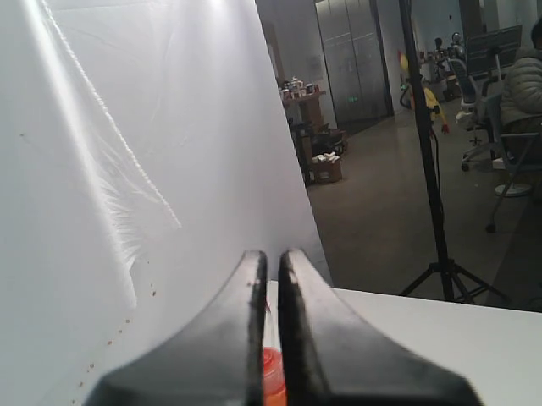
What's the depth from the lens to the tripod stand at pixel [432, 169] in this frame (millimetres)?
It's about 1508 millimetres away.

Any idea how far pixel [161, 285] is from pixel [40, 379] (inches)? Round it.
Around 10 inches, point to point.

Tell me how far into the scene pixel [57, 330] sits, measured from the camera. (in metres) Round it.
The camera is 0.61 metres from pixel [57, 330].

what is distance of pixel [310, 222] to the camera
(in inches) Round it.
Pixel [310, 222] sits about 45 inches away.

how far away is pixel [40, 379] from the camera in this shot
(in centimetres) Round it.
The camera is 60 centimetres from pixel [40, 379].

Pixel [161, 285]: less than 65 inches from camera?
yes

